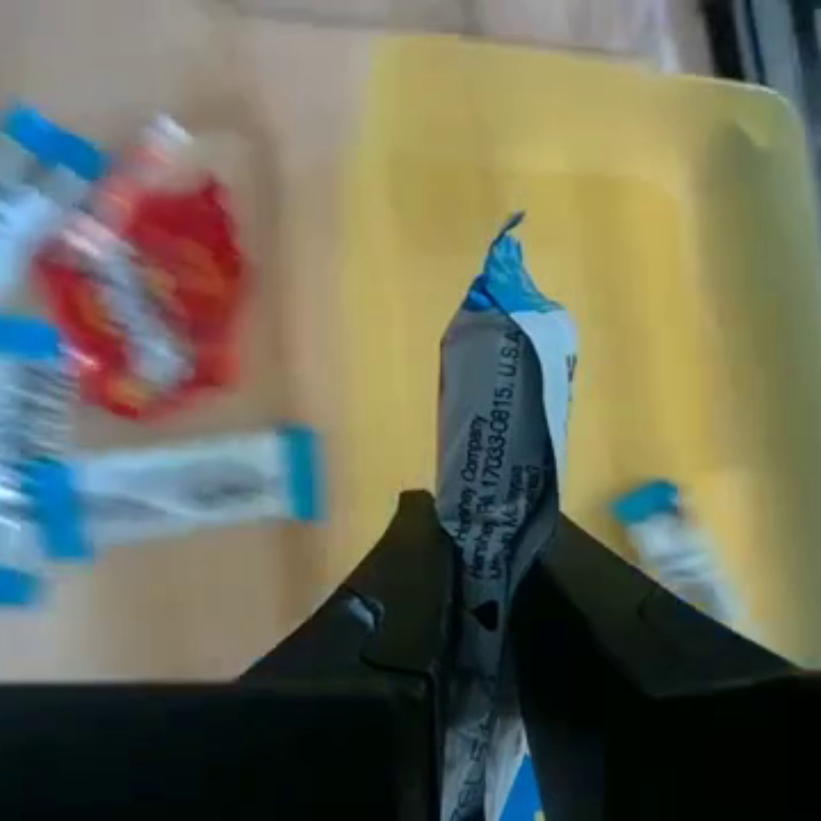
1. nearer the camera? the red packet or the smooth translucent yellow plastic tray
red packet
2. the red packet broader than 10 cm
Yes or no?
no
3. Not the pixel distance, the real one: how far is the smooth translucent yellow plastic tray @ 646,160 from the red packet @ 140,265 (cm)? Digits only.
22.7
